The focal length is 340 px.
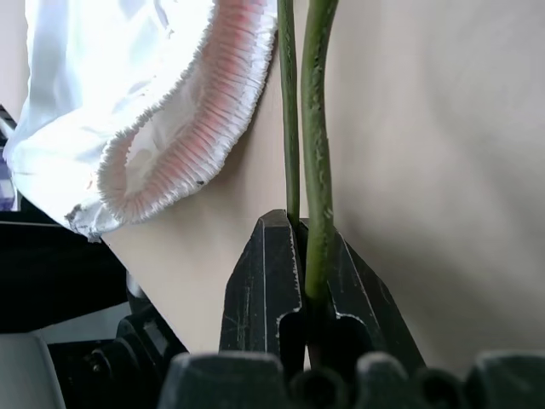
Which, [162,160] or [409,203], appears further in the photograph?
[162,160]

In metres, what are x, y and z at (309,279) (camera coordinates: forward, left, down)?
(0.063, -0.008, 0.014)

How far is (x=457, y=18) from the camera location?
81 mm

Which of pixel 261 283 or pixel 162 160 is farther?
pixel 162 160

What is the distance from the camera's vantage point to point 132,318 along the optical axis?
39.5 cm

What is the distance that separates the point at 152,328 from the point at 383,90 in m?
0.373

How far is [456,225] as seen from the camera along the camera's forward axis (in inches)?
3.35

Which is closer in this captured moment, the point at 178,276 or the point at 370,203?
the point at 370,203

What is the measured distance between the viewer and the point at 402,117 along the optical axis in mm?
92

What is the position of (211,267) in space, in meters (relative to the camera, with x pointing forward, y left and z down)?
(0.156, 0.027, 0.030)

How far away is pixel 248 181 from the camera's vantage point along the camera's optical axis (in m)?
0.128

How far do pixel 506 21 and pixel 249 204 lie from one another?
0.300 feet

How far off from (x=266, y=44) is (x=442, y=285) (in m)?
0.092

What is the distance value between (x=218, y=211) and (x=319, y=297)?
0.088 m

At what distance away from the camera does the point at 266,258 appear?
6.7 centimetres

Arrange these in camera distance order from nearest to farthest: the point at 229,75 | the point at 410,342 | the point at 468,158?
the point at 410,342, the point at 468,158, the point at 229,75

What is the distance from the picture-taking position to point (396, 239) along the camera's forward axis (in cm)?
9.6

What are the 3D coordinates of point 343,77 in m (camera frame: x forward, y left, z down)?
(0.103, -0.023, -0.038)

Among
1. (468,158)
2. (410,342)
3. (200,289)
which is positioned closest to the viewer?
(410,342)

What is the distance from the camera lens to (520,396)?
4.6 centimetres

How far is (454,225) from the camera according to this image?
85 mm

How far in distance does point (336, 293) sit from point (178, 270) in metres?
0.136

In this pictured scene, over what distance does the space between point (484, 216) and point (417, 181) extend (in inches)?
0.71
